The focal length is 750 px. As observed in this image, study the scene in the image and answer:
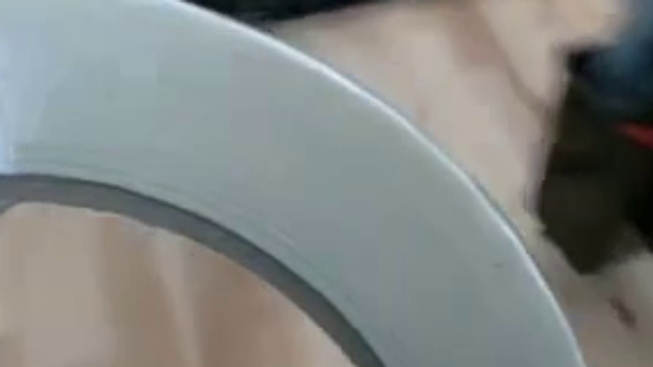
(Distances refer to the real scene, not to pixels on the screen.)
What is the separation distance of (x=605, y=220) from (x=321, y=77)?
1.413 feet

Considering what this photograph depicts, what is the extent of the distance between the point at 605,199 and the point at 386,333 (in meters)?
0.41

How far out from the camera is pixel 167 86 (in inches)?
2.93

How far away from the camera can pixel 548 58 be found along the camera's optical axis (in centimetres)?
73.4

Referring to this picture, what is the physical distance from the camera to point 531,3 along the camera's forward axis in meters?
0.79

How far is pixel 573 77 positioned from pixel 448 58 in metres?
0.30

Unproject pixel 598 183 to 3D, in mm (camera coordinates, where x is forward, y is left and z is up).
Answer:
(448, -168, 0)

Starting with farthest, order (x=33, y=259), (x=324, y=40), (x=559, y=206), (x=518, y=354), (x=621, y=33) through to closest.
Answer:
(x=324, y=40) > (x=33, y=259) > (x=559, y=206) > (x=621, y=33) > (x=518, y=354)

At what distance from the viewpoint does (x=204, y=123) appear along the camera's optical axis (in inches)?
2.90

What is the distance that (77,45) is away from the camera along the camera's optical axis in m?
0.08

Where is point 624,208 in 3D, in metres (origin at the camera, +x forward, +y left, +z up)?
(0.456, -0.189, -0.015)

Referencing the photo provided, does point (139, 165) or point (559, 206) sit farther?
point (559, 206)

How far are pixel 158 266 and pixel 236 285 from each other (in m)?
0.06

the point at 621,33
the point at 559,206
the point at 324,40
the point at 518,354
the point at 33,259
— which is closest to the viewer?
the point at 518,354

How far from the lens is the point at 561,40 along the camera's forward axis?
751mm

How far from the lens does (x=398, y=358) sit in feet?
0.24

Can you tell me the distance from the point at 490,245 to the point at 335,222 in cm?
1.5

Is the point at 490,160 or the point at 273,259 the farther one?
the point at 490,160

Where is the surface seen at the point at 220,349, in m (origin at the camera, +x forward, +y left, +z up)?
(0.540, 0.075, -0.120)

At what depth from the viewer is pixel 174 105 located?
2.92 inches

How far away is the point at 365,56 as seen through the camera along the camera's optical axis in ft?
2.43
